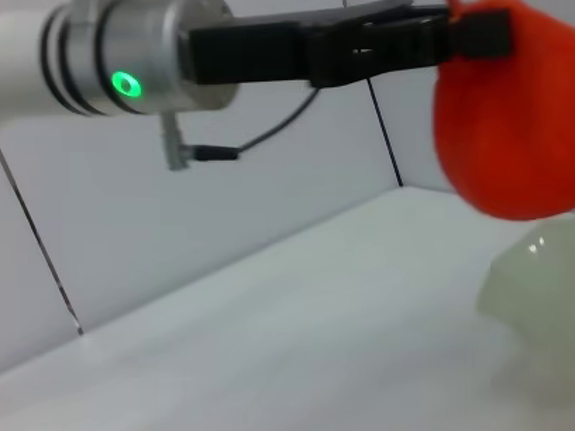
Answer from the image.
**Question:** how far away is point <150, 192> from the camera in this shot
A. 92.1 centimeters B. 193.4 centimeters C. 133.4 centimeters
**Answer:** A.

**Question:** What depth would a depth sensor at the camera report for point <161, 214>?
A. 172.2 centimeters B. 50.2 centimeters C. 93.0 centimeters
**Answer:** C.

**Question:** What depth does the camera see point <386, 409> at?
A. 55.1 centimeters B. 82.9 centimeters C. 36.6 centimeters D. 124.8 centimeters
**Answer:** A.

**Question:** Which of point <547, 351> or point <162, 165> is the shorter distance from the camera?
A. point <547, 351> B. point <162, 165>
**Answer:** A.

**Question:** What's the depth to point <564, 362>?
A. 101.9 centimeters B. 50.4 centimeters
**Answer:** B.

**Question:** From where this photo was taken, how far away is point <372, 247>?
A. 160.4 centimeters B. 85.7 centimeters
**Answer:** B.

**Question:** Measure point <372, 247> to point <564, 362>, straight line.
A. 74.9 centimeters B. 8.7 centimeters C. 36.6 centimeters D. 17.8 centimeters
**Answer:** C.

